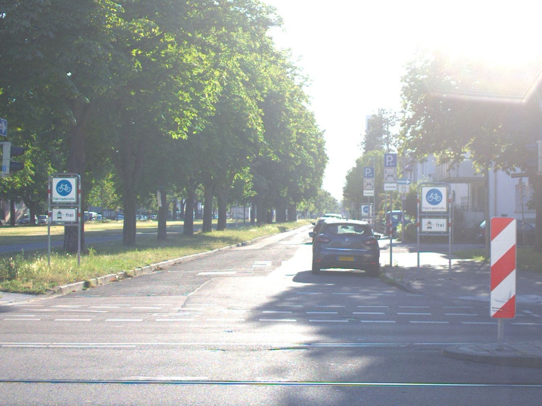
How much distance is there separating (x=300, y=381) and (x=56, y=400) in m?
2.28

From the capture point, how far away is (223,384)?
10.2m

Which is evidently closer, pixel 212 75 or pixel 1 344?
pixel 1 344

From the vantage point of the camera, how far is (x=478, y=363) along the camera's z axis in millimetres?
11437

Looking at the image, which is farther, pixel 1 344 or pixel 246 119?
pixel 246 119

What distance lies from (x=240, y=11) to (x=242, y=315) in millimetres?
20952

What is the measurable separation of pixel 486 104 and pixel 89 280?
42.7ft

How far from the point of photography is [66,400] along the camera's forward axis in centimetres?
922

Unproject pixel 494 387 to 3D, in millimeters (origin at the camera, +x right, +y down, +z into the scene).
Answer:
(1894, 1559, 10083)

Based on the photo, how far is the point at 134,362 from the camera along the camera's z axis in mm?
11588

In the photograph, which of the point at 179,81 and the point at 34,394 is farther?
the point at 179,81

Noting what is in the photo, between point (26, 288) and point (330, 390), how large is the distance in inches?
548

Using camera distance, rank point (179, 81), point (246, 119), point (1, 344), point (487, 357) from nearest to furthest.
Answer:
1. point (487, 357)
2. point (1, 344)
3. point (179, 81)
4. point (246, 119)

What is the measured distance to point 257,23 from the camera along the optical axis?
3490 cm

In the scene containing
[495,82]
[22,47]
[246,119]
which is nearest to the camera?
[22,47]

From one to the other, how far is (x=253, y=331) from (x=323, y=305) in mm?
4937

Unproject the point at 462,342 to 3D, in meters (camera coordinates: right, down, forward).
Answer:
(2.25, 1.64, 13.97)

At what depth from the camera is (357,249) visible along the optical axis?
29896 mm

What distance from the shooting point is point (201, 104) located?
1849 inches

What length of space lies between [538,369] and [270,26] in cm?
2682

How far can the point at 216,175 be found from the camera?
6547 cm

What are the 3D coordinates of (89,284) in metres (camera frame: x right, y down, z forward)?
(-3.85, 1.71, 25.04)

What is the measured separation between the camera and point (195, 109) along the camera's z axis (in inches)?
1687
